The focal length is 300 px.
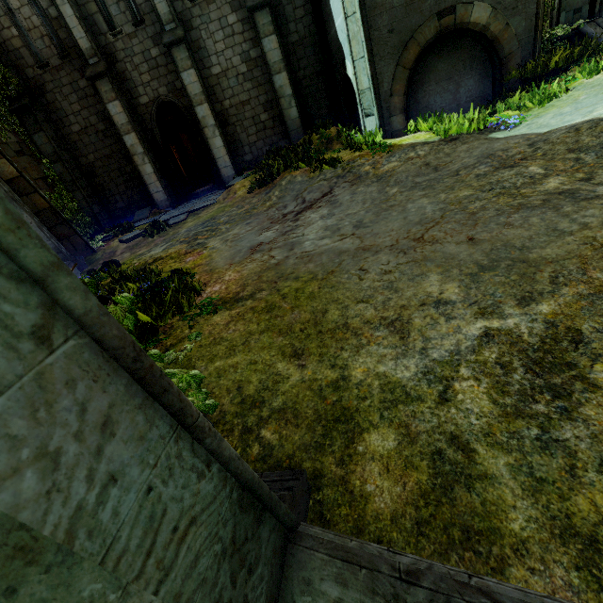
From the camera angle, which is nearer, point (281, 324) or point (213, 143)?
point (281, 324)

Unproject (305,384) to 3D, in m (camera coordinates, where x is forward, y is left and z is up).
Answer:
(2.55, -0.04, -0.71)

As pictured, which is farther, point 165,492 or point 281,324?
point 281,324

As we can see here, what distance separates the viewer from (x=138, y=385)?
776 mm

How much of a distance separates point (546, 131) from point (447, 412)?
20.1 feet

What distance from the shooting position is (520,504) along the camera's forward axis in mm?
1497

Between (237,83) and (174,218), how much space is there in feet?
19.8

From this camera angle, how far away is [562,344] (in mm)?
2105

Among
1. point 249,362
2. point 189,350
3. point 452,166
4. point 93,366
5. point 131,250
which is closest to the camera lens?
point 93,366

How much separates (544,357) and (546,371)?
0.12 m

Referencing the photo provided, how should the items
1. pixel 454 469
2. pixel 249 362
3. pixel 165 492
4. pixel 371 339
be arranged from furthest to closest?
pixel 249 362, pixel 371 339, pixel 454 469, pixel 165 492

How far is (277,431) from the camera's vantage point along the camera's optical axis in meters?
2.28

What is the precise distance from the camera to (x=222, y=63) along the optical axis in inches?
464

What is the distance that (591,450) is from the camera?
158 cm

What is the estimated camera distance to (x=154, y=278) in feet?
17.9

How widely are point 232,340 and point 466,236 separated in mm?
2912

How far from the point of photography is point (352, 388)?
2.38 metres

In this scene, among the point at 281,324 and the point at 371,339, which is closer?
the point at 371,339

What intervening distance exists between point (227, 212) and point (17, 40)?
1105 cm

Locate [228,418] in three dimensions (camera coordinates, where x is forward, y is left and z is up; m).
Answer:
(2.49, 0.60, -0.97)

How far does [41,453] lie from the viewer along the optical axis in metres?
0.56

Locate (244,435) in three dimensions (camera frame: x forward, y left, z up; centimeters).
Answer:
(233, 44, -104)

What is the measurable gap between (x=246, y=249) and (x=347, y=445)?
4.29 meters
